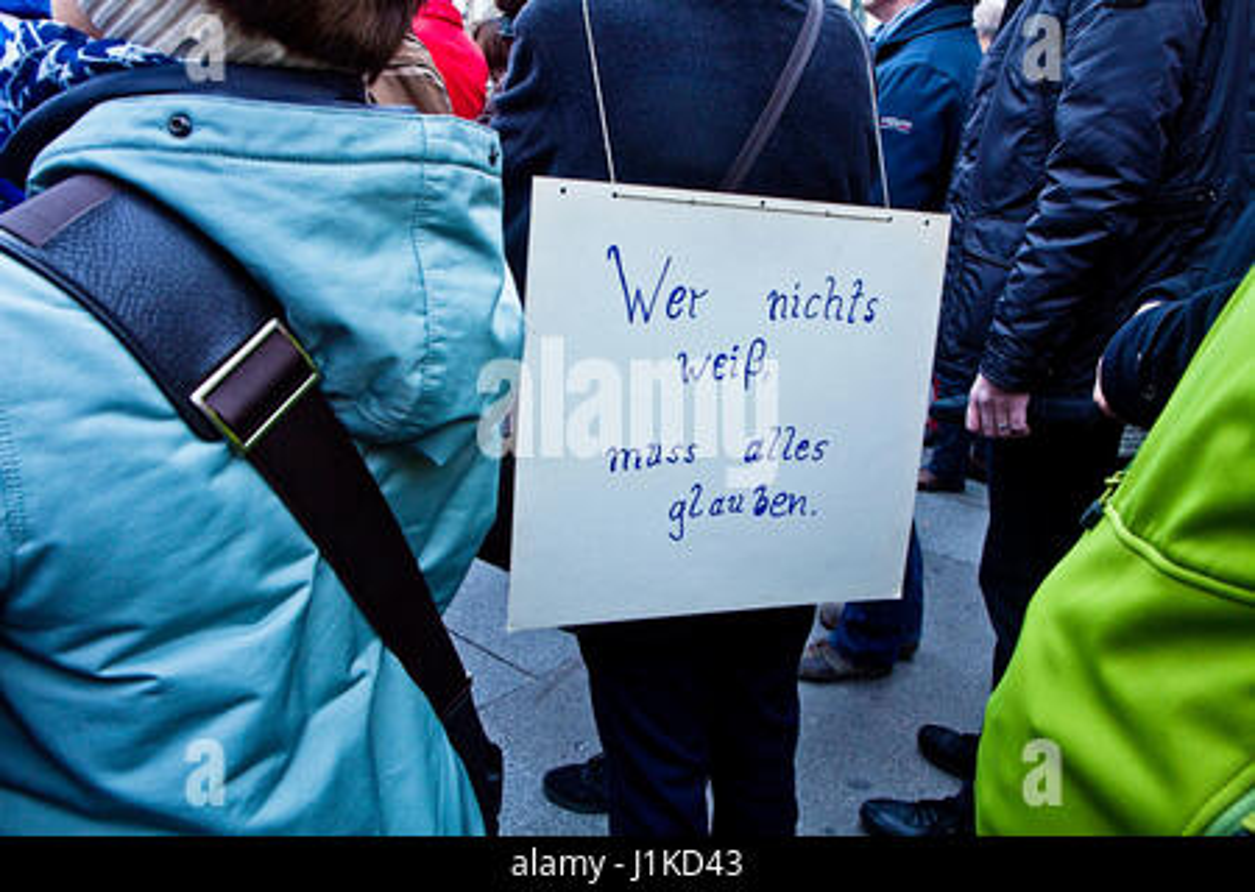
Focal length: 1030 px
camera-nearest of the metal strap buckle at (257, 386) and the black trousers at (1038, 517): The metal strap buckle
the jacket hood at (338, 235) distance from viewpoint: 0.606 m
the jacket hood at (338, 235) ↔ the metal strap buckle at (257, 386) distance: 0.101 m
